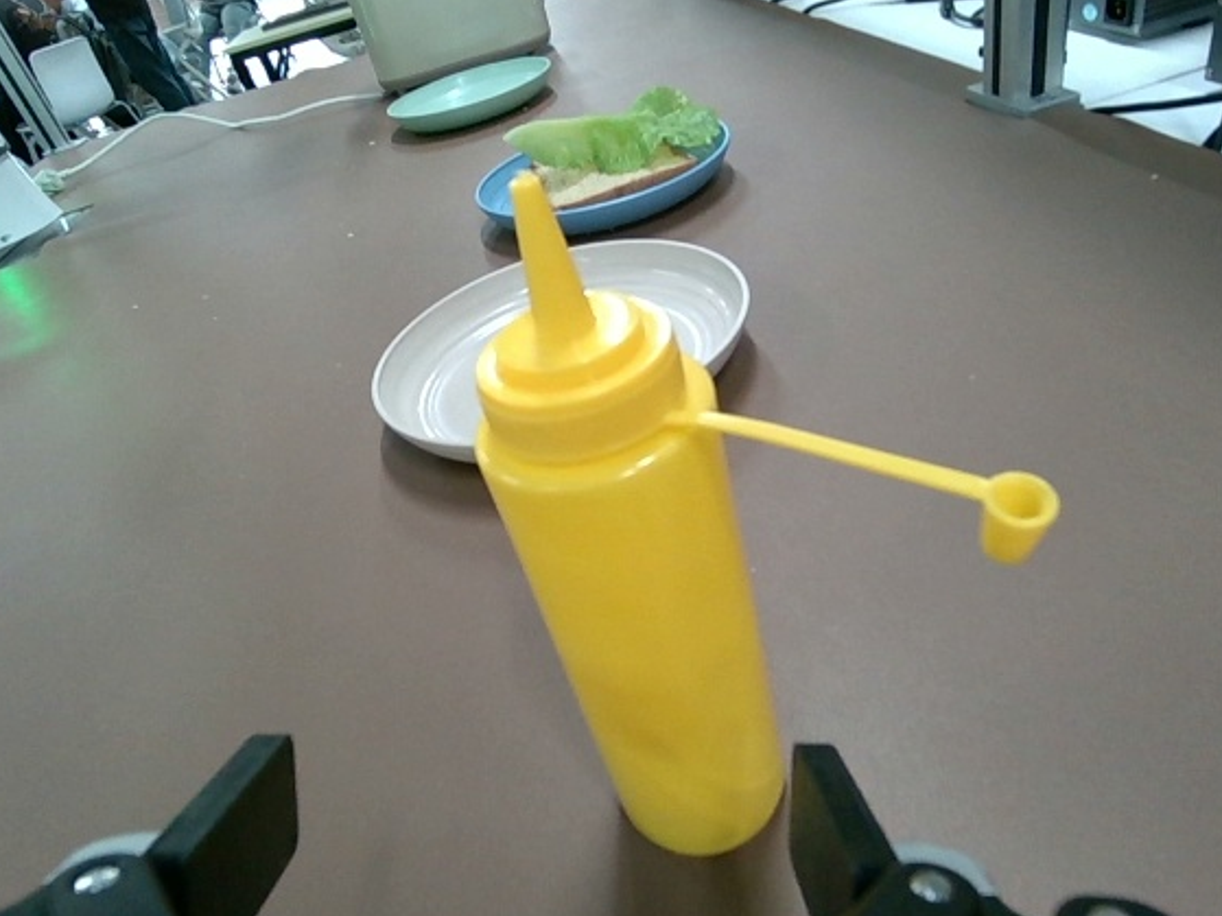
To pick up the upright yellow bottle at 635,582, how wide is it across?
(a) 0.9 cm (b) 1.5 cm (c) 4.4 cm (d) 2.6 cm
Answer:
c
